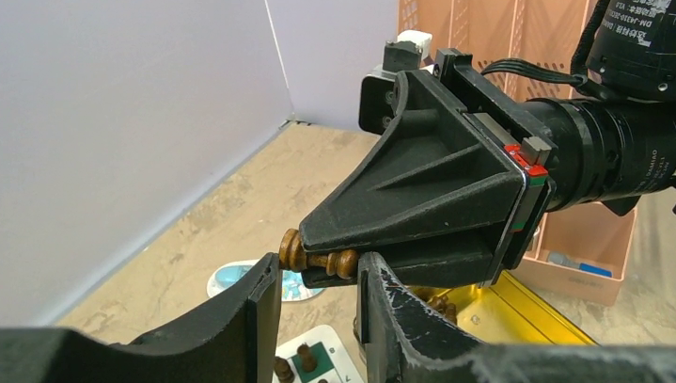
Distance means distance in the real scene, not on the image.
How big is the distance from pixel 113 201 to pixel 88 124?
12.0 cm

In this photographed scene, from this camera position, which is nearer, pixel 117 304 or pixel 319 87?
pixel 117 304

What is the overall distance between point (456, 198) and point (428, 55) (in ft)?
0.538

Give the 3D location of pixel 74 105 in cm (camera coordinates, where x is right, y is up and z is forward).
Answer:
(-35.2, 11.4, 54.5)

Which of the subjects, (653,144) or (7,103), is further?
(7,103)

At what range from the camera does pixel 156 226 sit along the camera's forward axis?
0.680 m

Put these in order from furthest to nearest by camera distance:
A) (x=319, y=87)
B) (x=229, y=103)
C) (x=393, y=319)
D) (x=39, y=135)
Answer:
1. (x=319, y=87)
2. (x=229, y=103)
3. (x=39, y=135)
4. (x=393, y=319)

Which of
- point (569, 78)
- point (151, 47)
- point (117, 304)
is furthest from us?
point (151, 47)

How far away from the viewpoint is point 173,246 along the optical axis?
2.063 ft

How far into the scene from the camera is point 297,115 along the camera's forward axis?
96.2cm

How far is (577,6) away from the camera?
20.97 inches

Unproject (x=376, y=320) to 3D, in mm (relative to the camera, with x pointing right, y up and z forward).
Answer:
(8, -27, 84)

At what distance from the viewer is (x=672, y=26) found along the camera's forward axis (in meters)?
0.162

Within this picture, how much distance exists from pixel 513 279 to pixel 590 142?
0.870 ft

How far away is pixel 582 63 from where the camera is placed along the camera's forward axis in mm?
207

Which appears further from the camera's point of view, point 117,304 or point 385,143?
point 117,304

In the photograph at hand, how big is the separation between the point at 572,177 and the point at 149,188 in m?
0.634

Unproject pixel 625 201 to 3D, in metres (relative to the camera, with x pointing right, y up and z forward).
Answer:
(0.161, -0.006, 0.220)

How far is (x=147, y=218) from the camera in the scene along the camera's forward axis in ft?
2.201

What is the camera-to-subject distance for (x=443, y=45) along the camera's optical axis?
64.8cm

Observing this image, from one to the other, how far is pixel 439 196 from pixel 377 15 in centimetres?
63.3

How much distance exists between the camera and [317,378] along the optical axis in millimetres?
414

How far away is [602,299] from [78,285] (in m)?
0.682
